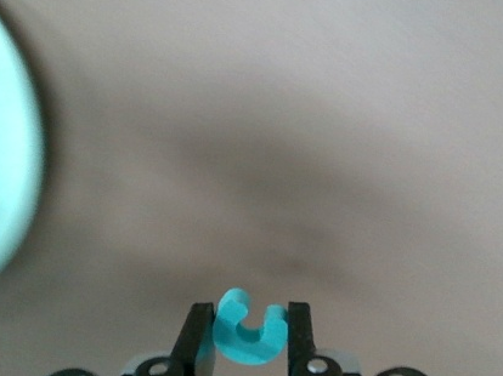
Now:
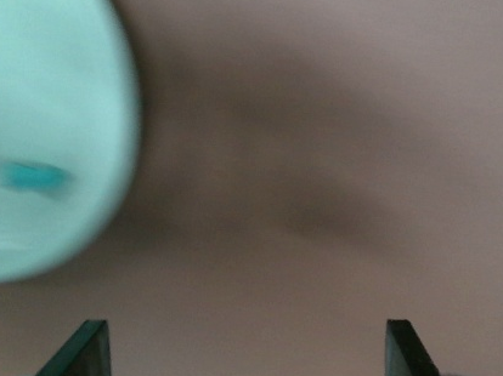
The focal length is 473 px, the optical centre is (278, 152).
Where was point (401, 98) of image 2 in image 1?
[297, 120]
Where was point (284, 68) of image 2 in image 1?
[184, 96]
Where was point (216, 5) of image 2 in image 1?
[118, 41]
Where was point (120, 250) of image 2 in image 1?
[37, 284]
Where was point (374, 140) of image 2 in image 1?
[276, 162]
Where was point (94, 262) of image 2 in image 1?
[11, 299]
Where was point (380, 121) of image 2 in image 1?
[280, 144]
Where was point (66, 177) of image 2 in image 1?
out of view
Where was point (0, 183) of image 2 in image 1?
out of view
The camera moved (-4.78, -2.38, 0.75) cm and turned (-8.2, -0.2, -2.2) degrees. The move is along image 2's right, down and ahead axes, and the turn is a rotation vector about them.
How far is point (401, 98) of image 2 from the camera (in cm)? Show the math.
Same point in image 1: (297, 120)
Lens distortion: small
With the camera's turn undone = (297, 120) rotated by (8.2, 0.2, 2.2) degrees = (302, 52)
Parallax in x = 302 - 401 = -99 px
Pixels from centre = 302 - 278 = 24 px
Depth = (focal length * move right - pixels from centre * move ahead) / parallax = (473 * (-4.78) - 24 * 0.75) / (-99) = (-2260.94 - 18) / (-99) = -2278.94 / (-99) = 23.0 cm
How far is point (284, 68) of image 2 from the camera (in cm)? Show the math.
Same point in image 1: (184, 96)
Lens distortion: small
With the camera's turn undone = (184, 96) rotated by (8.2, 0.2, 2.2) degrees = (187, 22)
Parallax in x = 187 - 284 = -97 px
Pixels from centre = 187 - 278 = -91 px
Depth = (focal length * move right - pixels from centre * move ahead) / parallax = (473 * (-4.78) - (-91) * 0.75) / (-97) = (-2260.94 - (-68.25)) / (-97) = -2192.69 / (-97) = 22.6 cm
